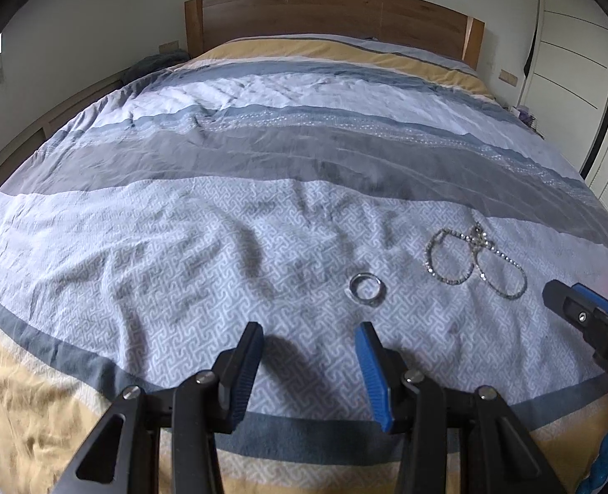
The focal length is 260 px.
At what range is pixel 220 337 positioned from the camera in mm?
125

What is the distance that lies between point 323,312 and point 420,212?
127 millimetres

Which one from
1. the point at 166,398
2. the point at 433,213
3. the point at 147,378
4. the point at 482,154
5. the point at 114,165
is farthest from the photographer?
the point at 482,154

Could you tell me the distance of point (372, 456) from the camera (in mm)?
86

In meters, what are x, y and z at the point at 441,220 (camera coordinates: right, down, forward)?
(0.119, -0.025, 0.198)

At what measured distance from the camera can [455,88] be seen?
80.9 centimetres

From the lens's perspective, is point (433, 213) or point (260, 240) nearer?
point (260, 240)

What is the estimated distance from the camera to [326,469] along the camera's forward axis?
0.083 metres

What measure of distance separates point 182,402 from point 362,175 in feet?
0.728

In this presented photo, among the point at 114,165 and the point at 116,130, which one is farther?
the point at 116,130

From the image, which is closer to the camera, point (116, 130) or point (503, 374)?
point (503, 374)

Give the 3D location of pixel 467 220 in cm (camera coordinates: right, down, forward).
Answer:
(14.9, -2.6, 19.9)

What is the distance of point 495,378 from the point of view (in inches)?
4.30

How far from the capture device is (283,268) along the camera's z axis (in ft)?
0.521

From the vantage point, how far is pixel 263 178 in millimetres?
223

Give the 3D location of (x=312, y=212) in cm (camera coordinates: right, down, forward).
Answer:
(0.6, -2.6, 19.4)

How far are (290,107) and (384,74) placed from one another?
597 millimetres

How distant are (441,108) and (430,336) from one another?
0.581m

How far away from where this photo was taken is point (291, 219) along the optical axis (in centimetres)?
18.9

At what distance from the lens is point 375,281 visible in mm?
156

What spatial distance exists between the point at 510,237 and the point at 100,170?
0.499 meters

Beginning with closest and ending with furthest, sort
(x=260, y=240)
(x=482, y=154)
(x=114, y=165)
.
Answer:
(x=260, y=240) < (x=114, y=165) < (x=482, y=154)
